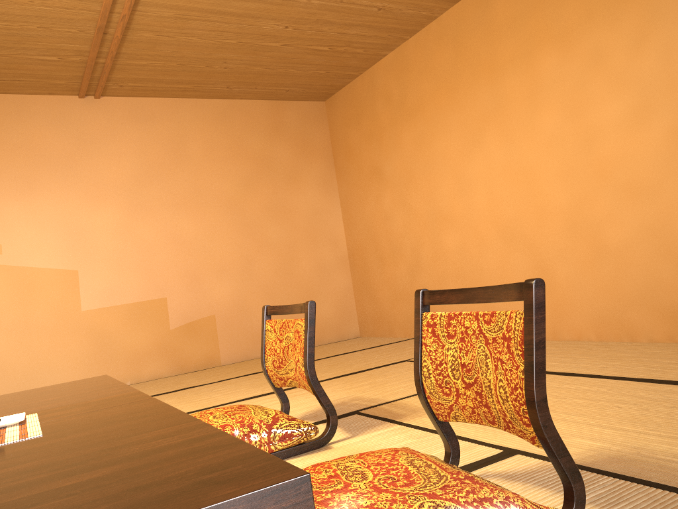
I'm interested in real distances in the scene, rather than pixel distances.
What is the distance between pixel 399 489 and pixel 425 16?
13.4ft

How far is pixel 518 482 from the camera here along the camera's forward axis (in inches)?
61.7

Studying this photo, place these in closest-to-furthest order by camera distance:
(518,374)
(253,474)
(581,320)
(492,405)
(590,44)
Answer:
1. (253,474)
2. (518,374)
3. (492,405)
4. (590,44)
5. (581,320)

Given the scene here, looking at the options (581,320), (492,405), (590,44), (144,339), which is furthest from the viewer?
(144,339)

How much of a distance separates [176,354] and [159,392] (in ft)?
3.17

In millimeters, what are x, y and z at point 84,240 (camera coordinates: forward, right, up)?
(4927, -2137, 218)

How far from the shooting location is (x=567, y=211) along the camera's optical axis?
3698mm

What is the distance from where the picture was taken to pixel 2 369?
456cm

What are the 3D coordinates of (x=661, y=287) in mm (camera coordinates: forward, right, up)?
(3226, 1770, -116)

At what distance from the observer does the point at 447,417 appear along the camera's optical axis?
157 cm

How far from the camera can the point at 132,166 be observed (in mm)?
5174

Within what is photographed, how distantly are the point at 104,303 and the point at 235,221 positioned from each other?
1391mm

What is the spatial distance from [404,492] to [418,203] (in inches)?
157

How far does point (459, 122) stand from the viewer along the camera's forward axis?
446 cm

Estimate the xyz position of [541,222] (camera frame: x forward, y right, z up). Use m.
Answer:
(3.89, 1.34, 0.29)

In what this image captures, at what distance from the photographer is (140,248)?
5.14 meters

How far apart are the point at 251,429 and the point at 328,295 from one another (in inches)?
155

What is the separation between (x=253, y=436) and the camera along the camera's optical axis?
6.69 feet

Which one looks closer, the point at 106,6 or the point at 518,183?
the point at 106,6

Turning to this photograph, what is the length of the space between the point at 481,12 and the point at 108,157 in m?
3.26

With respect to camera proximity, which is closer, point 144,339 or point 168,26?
point 168,26

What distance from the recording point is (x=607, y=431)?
6.15ft
